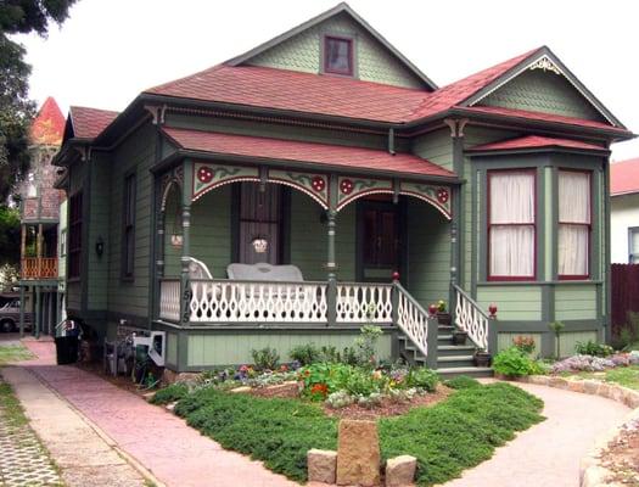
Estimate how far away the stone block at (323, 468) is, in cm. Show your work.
Edges: (322, 449), (322, 483)
True size: about 30.6 cm
Apparent size = 483 - 449 = 34 px
Focal length: about 790 px
Depth = focal length * true size / apparent size = 790 * 30.6 / 34 = 711.0 cm
